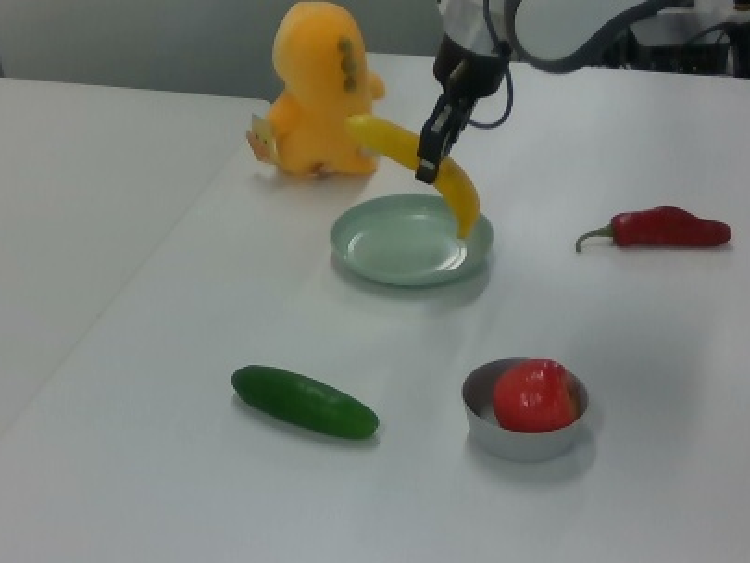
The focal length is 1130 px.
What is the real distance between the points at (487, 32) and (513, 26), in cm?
10.8
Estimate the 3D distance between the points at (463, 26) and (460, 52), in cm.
3.2
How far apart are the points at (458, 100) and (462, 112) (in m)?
0.028
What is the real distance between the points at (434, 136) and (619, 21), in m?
0.267
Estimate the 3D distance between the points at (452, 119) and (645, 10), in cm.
28.1
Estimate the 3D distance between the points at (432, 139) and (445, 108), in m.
0.036
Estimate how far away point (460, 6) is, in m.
1.138
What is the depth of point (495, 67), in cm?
117.2
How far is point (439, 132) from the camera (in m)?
1.202
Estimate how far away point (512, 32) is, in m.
1.038
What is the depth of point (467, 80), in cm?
118.3
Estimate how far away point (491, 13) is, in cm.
111.9
